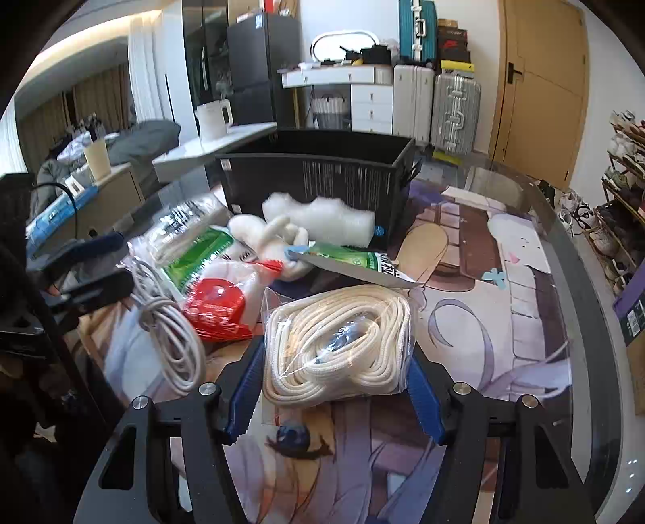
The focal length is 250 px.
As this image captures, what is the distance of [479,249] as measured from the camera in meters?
0.206

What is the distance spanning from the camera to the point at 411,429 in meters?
0.105

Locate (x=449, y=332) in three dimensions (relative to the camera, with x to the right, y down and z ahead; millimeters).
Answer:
(74, 34, 146)

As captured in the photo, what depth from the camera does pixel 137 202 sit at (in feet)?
1.887

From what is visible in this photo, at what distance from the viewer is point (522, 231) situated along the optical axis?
233mm

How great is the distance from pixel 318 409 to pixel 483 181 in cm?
43.2

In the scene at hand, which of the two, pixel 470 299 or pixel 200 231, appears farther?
pixel 200 231

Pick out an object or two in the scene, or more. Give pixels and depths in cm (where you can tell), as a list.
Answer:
- green-and-white sachet [355, 262]: 14.2 cm
- coiled white cable [171, 339]
- red-and-white packet [220, 304]: 13.4 cm
- printed mat [504, 323]: 14.7 cm
- white plush toy [268, 234]: 17.3 cm
- black box [319, 177]: 18.1 cm

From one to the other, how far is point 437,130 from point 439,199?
1705 mm

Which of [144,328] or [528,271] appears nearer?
[144,328]

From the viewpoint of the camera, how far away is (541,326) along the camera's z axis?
5.55 inches

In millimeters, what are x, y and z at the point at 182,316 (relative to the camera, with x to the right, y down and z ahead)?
(-86, 21, 120)

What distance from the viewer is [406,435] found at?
103 millimetres

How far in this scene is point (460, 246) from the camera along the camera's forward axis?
209mm

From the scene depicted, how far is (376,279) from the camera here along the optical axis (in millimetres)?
132

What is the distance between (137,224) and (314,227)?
1.019 feet

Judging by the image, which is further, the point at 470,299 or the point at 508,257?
the point at 508,257

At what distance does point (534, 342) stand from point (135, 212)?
0.555 m
